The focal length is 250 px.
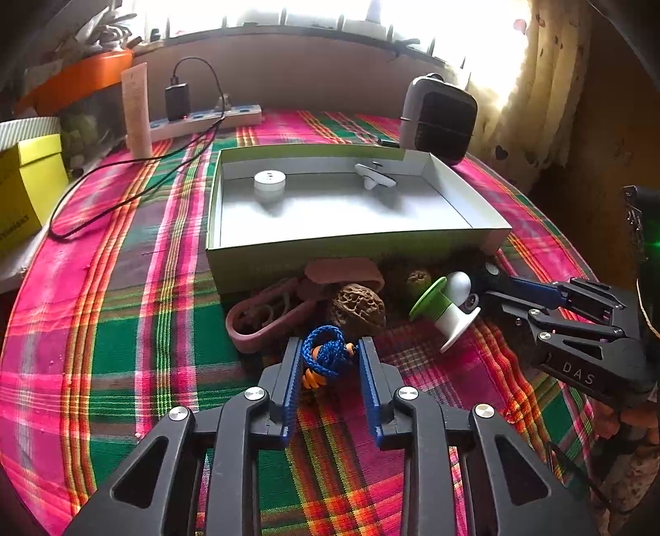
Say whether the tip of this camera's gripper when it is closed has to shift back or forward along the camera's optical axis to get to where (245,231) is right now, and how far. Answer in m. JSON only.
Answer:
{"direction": "forward", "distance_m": 0.048}

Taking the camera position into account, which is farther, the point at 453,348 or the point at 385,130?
the point at 385,130

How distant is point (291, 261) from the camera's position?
0.451ft

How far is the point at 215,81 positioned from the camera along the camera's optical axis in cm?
40.0

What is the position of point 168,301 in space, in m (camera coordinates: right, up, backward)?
(-0.099, -0.013, -0.133)

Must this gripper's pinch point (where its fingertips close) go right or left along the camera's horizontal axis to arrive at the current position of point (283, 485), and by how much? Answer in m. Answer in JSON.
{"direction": "left", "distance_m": 0.020}

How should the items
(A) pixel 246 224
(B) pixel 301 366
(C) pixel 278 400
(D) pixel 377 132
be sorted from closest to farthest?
(C) pixel 278 400 < (B) pixel 301 366 < (A) pixel 246 224 < (D) pixel 377 132

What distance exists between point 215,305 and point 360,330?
84 mm

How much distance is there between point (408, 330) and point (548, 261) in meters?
0.244

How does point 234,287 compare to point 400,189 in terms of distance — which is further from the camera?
point 400,189

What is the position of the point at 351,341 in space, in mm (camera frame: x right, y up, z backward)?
(10, -30, -123)

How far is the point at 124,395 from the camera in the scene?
0.301 ft

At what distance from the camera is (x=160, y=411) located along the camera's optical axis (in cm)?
9.3

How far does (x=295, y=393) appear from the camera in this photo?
0.274 ft

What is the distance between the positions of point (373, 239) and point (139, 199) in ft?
0.763

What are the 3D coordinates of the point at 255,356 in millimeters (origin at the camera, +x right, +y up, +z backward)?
(-38, -39, -122)

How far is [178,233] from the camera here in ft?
0.559

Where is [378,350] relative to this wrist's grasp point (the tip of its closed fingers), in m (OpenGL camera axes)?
(0.027, -0.004, -0.003)

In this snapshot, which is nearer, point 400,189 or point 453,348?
point 453,348

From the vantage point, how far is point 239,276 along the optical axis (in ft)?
0.444

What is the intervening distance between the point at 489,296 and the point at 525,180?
886 mm

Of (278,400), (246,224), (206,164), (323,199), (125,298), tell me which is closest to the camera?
(278,400)

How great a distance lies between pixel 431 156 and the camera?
26.1cm

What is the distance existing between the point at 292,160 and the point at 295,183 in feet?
0.084

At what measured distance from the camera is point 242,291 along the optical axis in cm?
14.5

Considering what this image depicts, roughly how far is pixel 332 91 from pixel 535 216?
527 millimetres

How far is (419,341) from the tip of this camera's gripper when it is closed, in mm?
54
